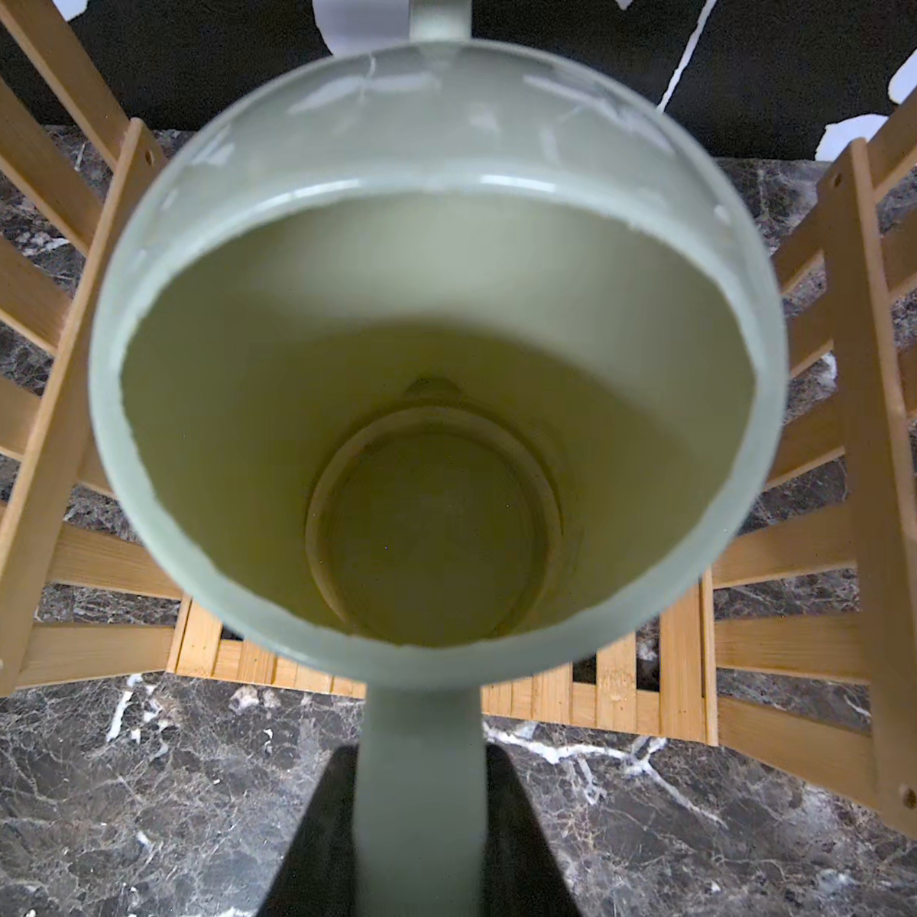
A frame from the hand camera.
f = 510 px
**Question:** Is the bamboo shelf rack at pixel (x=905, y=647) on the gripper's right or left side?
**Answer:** right

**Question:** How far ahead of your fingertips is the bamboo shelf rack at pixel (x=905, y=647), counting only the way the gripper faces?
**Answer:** 2 in

